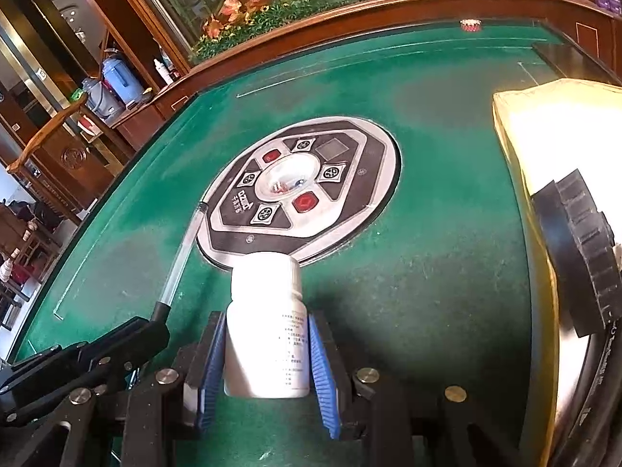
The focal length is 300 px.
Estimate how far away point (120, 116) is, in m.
1.567
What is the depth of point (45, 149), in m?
0.872
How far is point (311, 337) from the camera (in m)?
0.107
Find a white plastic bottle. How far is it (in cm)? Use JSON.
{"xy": [266, 331], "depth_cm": 10.4}
